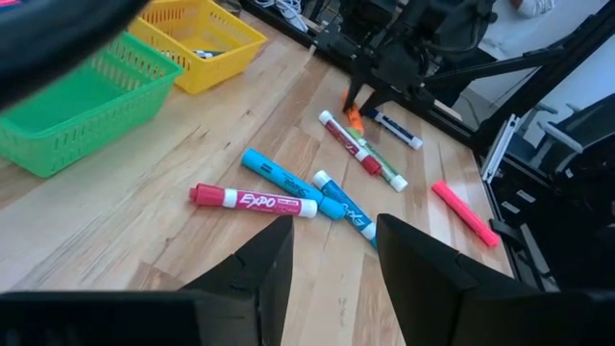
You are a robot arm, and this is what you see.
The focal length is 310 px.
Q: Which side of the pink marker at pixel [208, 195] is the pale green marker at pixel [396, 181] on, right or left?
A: Right.
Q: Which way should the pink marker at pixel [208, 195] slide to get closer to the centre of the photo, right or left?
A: Right.
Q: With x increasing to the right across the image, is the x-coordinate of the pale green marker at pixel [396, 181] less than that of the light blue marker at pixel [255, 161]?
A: No.
